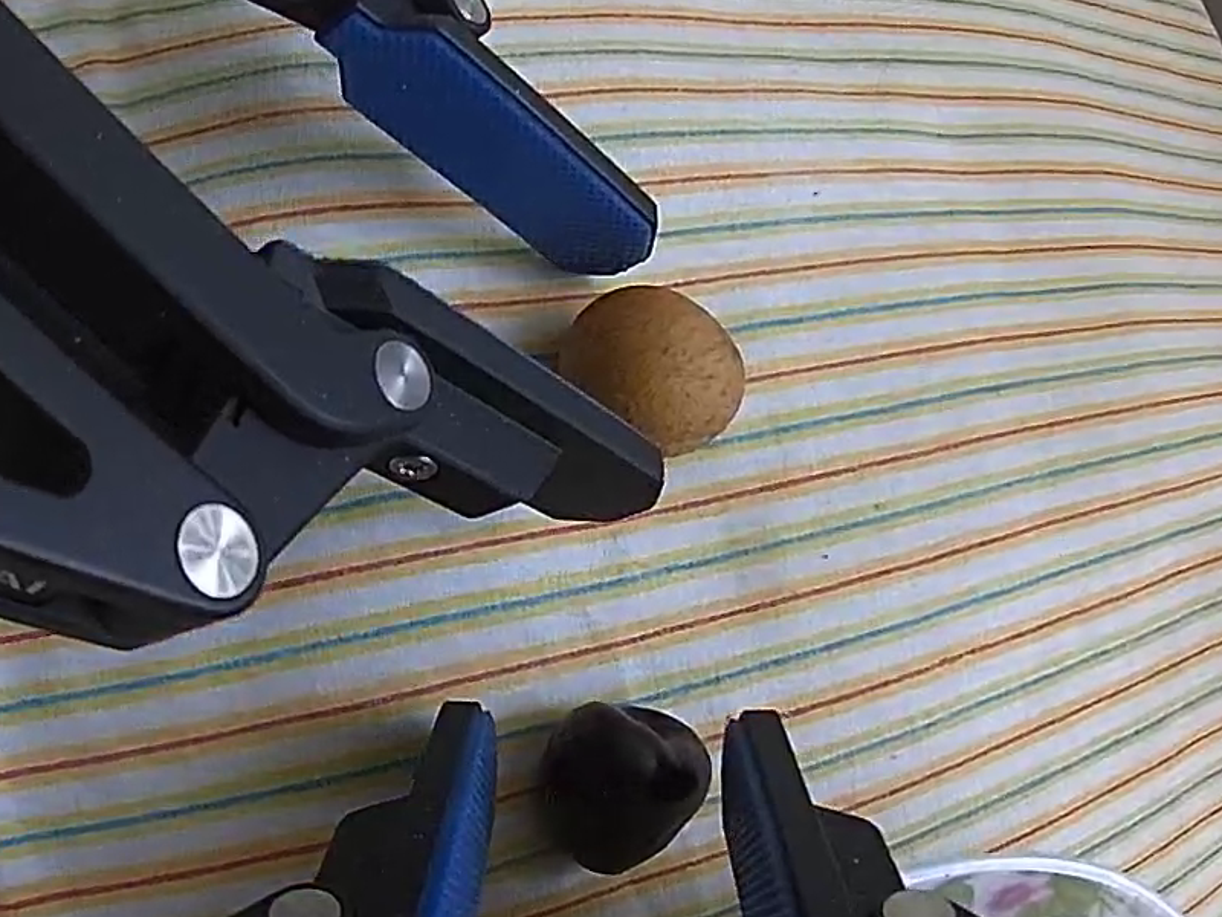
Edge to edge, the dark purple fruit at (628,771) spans 2.1 cm.
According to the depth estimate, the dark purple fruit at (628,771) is 11.8 cm from the camera.
